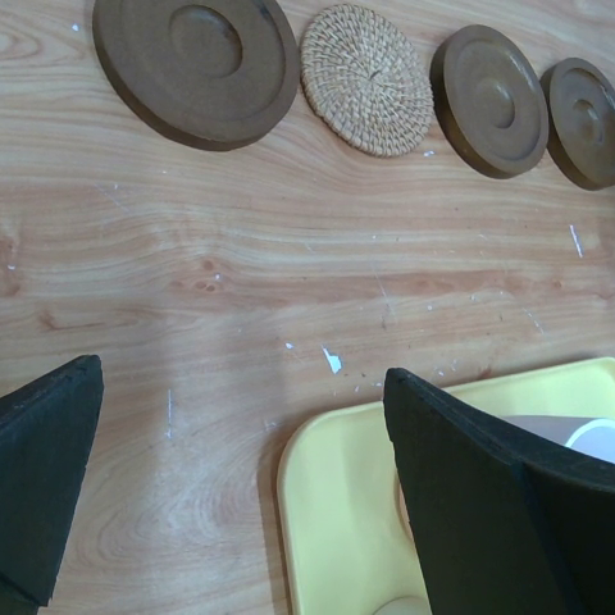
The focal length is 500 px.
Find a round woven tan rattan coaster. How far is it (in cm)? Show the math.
Location: (365, 77)
Endpoints: (310, 24), (423, 137)
Apparent span = √((423 - 310)² + (137 - 24)²) = 160 px
Actual span ≈ 9.7 cm
Distance from the camera = focal length · actual span / apparent span = 500 · 9.7 / 160 = 30.3 cm
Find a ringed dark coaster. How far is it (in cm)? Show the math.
Location: (590, 140)
Endpoints: (574, 57), (598, 188)
Apparent span = √((598 - 574)² + (188 - 57)²) = 133 px
Actual span ≈ 11.1 cm
Distance from the camera = focal length · actual span / apparent span = 500 · 11.1 / 133 = 41.7 cm
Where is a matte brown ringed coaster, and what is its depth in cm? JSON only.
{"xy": [208, 69], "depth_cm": 25.4}
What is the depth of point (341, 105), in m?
0.291
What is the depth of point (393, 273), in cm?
29.5
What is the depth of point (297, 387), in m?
0.255
